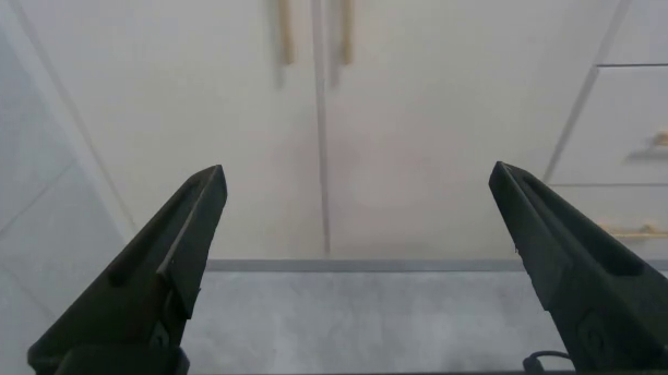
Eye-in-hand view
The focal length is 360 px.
The point at (236,37) or the point at (285,171): which one is nearer the camera?
(1) the point at (285,171)
(2) the point at (236,37)
Answer:
2
The point at (417,268) or the point at (11,226): which one is nearer the camera?
(1) the point at (11,226)
(2) the point at (417,268)
Answer:
1
The point at (476,65) or the point at (344,271): which one is nearer the camera?
(1) the point at (344,271)
(2) the point at (476,65)
Answer:
2
